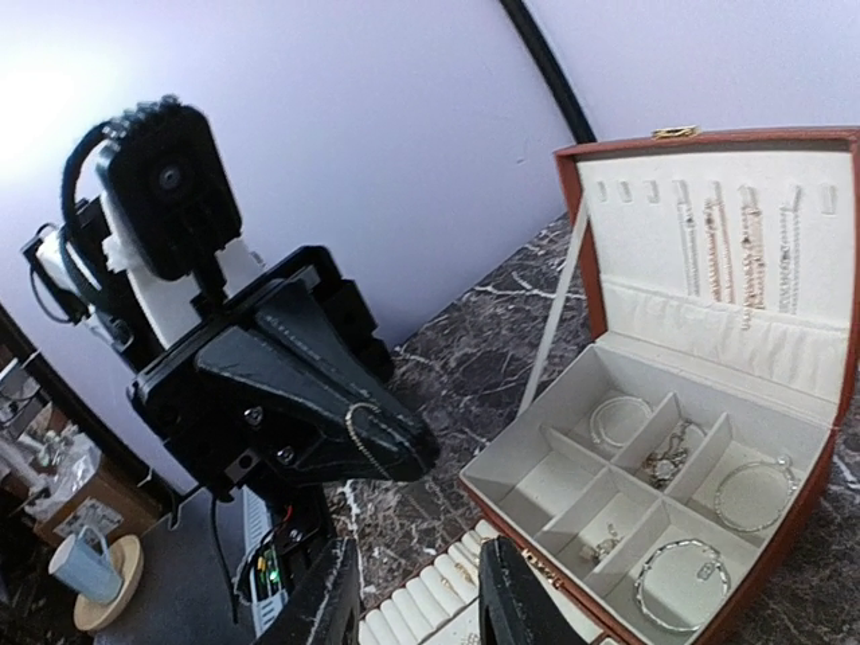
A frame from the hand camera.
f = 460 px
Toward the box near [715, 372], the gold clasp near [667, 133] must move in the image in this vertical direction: down.
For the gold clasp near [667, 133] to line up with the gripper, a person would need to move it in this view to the left.
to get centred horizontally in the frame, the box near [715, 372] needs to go left.
